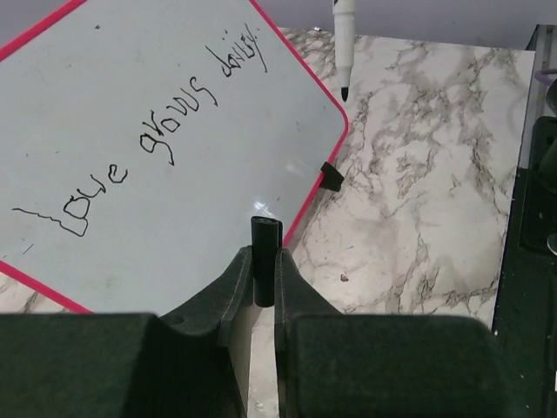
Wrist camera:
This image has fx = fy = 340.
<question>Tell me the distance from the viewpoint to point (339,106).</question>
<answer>438 mm</answer>
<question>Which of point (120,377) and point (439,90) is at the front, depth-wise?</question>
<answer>point (120,377)</answer>
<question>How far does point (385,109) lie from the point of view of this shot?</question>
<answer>491 mm</answer>
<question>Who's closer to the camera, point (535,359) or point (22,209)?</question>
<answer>point (22,209)</answer>
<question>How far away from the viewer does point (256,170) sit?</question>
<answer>352 mm</answer>
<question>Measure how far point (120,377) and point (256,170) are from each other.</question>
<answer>326 mm</answer>
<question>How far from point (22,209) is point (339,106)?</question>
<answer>353 mm</answer>
